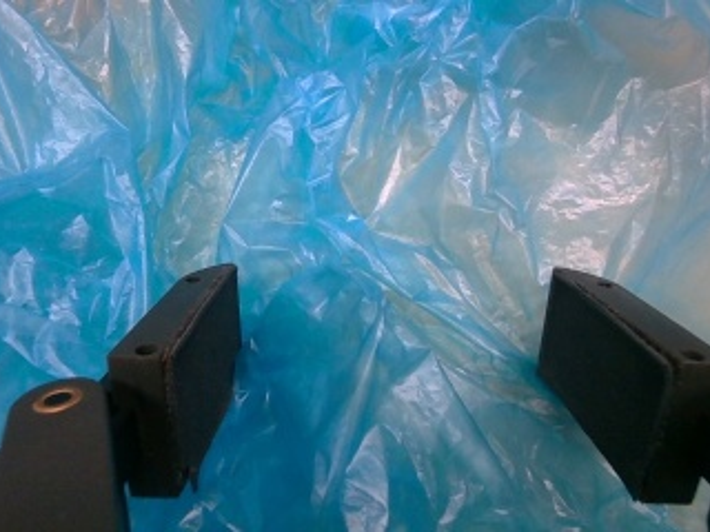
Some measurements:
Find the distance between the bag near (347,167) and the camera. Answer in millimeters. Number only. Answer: 133
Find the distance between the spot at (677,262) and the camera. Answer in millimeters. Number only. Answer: 122
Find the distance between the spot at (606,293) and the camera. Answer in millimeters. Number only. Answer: 84
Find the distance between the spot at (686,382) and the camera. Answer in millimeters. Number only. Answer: 64
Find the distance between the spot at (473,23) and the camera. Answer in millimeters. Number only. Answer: 159
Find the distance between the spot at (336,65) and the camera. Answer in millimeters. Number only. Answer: 155
